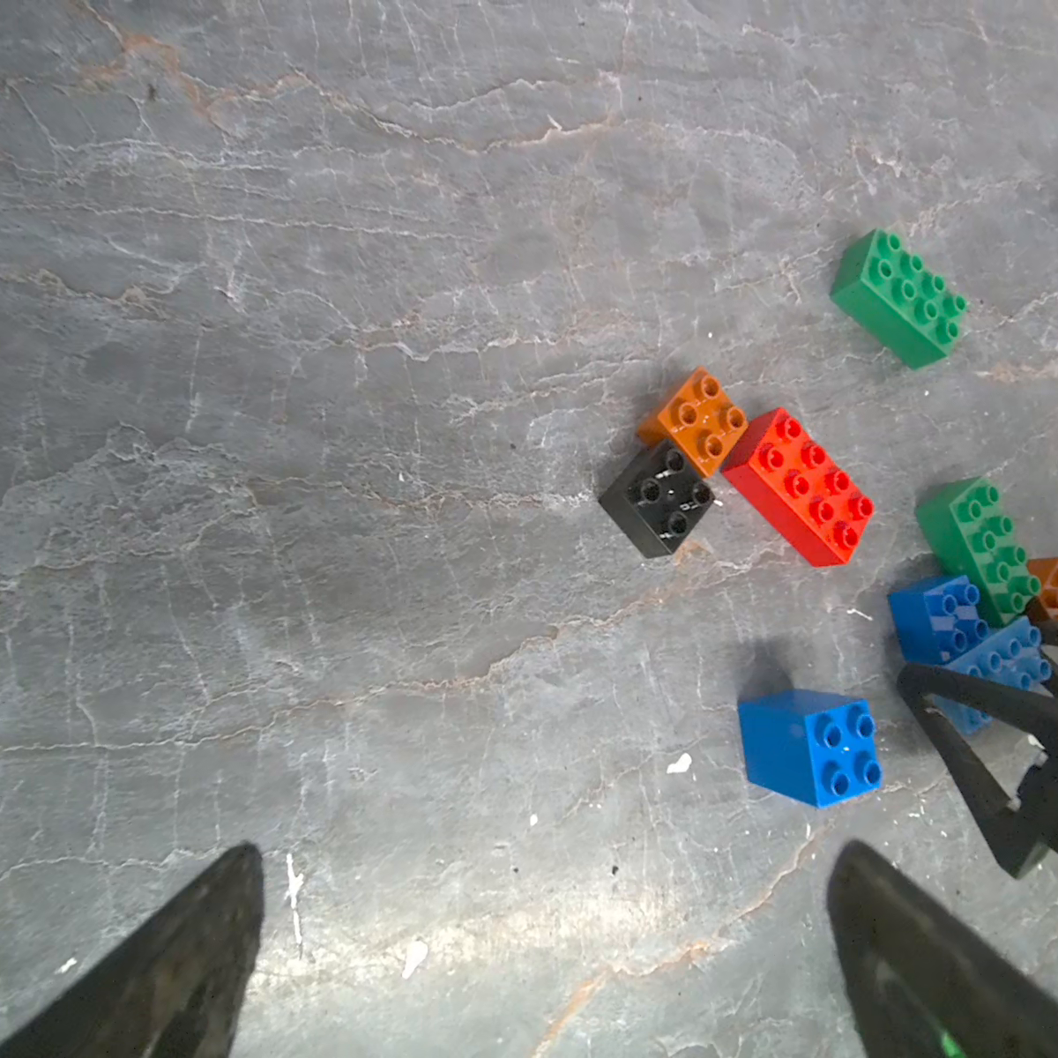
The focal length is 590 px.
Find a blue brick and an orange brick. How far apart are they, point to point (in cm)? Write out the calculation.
Blue brick: pixel (808, 733), depth ~ 21.9 cm
Orange brick: pixel (697, 416), depth ~ 23.7 cm
Gap across the image ~ 11.9 cm
Depth gap = 23.7 - 21.9 = 1.8 cm
Distance = sqrt(gap across the image**2 + depth gap**2) = sqrt(11.9**2 + 1.8**2) = 12.0 cm
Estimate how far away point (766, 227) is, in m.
0.289
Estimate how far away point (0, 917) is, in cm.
16.2
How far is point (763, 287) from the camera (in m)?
0.284
